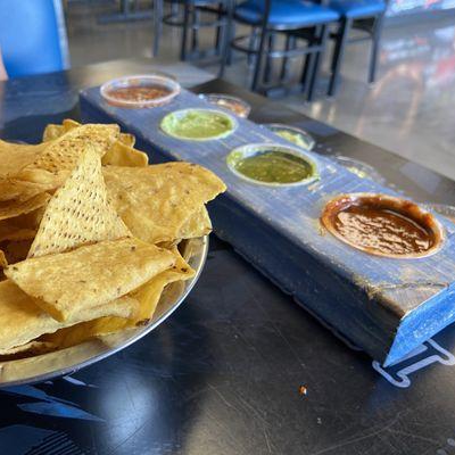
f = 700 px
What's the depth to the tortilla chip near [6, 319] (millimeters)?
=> 345 mm
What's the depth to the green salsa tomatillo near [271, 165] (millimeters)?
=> 507 mm
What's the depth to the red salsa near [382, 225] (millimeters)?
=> 445 mm
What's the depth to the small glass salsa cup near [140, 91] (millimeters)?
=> 646 mm
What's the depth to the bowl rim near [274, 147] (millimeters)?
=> 521 mm
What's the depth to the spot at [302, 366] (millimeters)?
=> 402 mm
